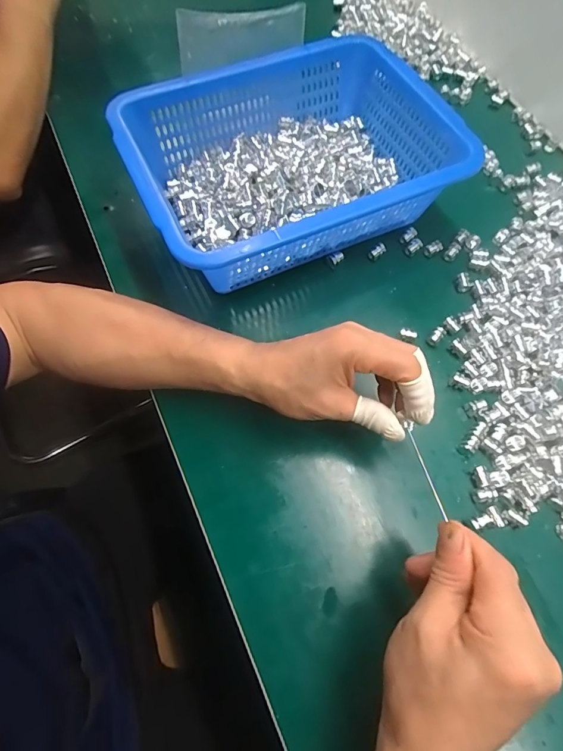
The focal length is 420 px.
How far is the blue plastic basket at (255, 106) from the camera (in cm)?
42.6
